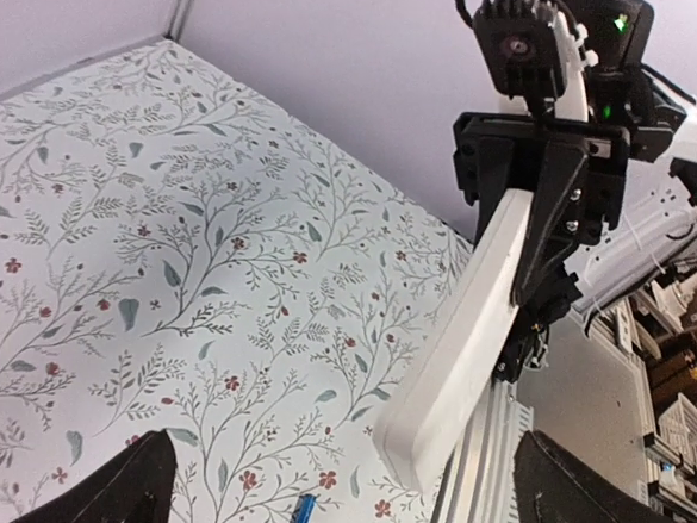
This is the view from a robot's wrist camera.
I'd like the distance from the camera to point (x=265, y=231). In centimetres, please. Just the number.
47
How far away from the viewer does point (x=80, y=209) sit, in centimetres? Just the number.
36
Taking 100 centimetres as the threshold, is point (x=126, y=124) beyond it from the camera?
no
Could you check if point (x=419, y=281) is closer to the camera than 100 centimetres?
yes
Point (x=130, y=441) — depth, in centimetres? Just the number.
27
